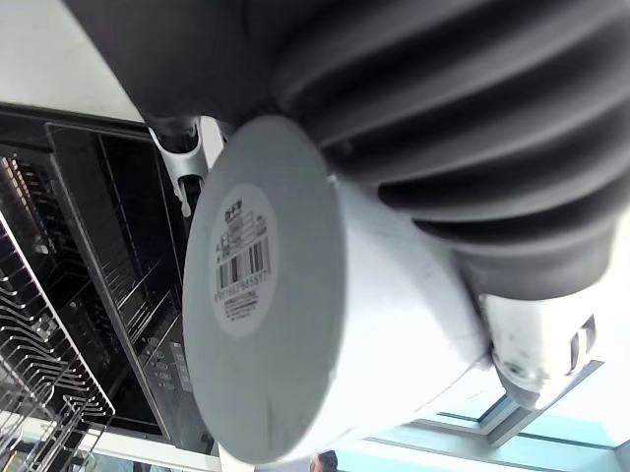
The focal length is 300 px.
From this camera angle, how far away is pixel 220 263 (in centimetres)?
9.7

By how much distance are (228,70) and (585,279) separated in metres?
0.084

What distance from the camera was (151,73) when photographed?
67 mm

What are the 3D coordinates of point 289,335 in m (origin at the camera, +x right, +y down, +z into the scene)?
(-0.008, 0.021, 0.070)

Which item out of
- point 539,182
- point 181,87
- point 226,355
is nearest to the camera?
point 539,182

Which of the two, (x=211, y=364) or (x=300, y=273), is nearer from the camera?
(x=300, y=273)

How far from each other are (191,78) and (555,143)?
71 mm

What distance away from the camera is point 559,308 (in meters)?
0.065

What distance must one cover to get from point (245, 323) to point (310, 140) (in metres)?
0.053

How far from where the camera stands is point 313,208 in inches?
2.51

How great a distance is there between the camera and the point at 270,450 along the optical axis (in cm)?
7.6

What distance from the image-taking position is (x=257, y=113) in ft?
0.246

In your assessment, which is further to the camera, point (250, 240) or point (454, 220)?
point (250, 240)

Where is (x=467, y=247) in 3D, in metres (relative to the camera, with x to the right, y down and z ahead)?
(0.030, 0.000, 0.063)

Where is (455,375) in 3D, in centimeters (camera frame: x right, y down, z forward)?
(3.7, 3.7, 8.4)

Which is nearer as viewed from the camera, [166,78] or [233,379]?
[166,78]

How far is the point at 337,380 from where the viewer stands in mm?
61

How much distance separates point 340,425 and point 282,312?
29mm

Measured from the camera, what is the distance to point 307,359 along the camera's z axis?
0.215ft

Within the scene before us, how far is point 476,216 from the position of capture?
55 mm

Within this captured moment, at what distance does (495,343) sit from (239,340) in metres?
0.072

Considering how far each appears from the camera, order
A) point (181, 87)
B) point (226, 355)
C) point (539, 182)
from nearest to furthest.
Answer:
point (539, 182) < point (181, 87) < point (226, 355)

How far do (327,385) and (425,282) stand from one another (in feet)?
0.101
